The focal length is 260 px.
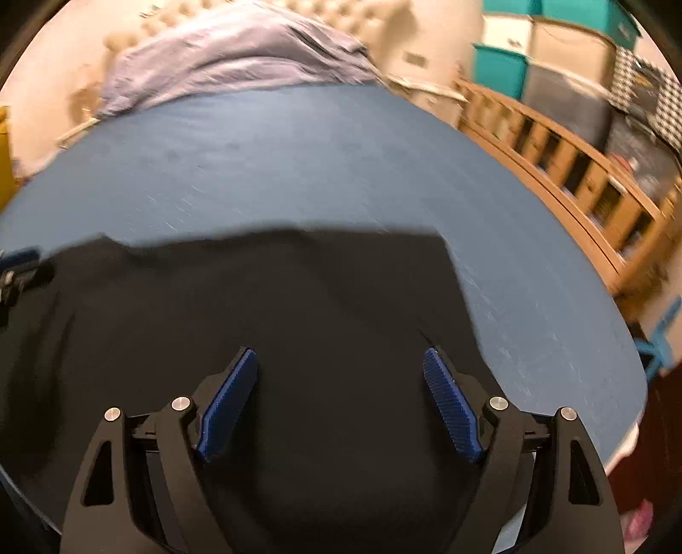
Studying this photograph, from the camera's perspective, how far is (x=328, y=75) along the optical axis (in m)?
0.95

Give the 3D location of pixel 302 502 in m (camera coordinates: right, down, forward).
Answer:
(-0.017, 0.097, 0.085)

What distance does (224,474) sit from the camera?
0.09 meters

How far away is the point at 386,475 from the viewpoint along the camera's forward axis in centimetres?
9.7

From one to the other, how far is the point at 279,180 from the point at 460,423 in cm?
29.0

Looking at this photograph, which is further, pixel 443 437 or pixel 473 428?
pixel 443 437

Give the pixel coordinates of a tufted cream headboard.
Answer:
[342, 12]

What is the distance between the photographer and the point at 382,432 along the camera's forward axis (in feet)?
0.36

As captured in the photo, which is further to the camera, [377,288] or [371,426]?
[377,288]

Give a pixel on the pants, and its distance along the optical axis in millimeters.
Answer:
(276,306), 154 millimeters

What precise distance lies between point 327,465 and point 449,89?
81.06 inches

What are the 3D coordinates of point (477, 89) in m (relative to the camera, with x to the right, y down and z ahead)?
(0.927, -1.327, 1.243)

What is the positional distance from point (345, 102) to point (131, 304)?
2.461ft

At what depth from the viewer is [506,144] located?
1137 millimetres

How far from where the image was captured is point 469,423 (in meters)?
0.06

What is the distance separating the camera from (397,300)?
0.17 metres

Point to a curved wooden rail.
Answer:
[563,170]

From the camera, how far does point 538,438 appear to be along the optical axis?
2.05 inches

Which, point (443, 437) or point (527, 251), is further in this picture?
point (527, 251)

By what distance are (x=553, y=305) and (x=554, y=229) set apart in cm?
19.0
